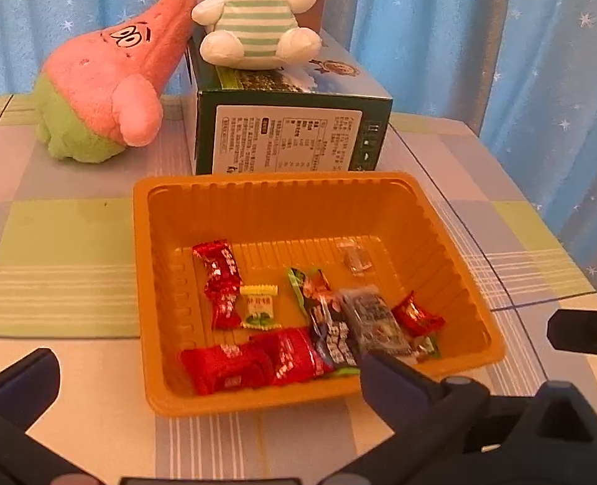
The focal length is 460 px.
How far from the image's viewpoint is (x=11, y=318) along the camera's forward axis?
327mm

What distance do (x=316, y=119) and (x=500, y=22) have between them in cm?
41.2

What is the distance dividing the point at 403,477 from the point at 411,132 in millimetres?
671

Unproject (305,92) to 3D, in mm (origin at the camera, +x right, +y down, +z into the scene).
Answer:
(10, -143, 430)

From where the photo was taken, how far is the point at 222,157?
0.45m

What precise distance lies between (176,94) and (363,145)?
32.5 cm

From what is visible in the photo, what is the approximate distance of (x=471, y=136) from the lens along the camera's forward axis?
0.73 meters

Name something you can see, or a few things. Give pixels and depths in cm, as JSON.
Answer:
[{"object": "snacks", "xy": [294, 356], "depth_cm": 32.9}, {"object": "green box", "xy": [286, 130], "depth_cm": 45.2}, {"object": "orange tray", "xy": [155, 283], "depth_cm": 31.3}, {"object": "checked counter", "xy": [6, 245], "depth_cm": 37.7}]

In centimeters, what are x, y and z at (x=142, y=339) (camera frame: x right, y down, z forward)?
(-9.7, 6.2, 27.7)

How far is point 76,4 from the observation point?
0.66m

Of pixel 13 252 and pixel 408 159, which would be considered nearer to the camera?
pixel 13 252

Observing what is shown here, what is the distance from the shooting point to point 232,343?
35.6 cm

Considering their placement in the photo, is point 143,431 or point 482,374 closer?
point 143,431

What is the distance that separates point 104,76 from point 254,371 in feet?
1.11

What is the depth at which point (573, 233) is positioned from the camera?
101.3 cm

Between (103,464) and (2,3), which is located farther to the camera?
(2,3)

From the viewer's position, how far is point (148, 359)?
0.27m

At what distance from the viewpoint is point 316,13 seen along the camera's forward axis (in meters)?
0.51
